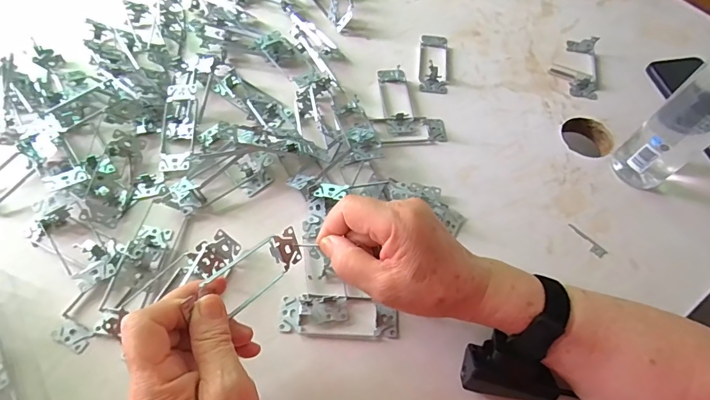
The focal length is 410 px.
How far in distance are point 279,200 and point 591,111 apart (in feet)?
1.29

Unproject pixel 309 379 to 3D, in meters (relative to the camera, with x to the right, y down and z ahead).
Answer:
(-0.038, 0.151, 0.342)

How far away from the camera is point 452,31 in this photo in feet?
1.88

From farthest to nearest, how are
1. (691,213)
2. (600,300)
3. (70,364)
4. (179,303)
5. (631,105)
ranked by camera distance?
1. (631,105)
2. (691,213)
3. (70,364)
4. (600,300)
5. (179,303)

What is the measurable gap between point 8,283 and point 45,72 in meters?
0.27

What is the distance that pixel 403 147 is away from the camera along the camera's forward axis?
0.47m

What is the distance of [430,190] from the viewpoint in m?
0.43

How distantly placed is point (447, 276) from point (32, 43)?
562 mm

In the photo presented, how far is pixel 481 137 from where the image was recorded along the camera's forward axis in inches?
19.20

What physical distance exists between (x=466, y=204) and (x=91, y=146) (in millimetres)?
427

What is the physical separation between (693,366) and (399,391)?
213 mm

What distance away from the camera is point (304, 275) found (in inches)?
15.36

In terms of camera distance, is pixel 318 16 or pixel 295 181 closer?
pixel 295 181

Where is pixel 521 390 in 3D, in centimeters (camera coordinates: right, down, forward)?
(13.2, 15.1, 32.3)

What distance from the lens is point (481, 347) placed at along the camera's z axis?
0.34m

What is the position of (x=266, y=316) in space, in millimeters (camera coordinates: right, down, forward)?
(-81, 106, 369)

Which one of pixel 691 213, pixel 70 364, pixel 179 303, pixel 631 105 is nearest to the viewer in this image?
pixel 179 303

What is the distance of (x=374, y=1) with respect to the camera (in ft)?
1.95

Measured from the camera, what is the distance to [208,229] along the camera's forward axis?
1.352 ft

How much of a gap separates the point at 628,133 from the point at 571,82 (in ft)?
0.31

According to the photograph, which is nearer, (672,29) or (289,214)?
(289,214)

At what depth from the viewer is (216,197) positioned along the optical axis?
1.389ft

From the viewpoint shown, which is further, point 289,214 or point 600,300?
point 289,214
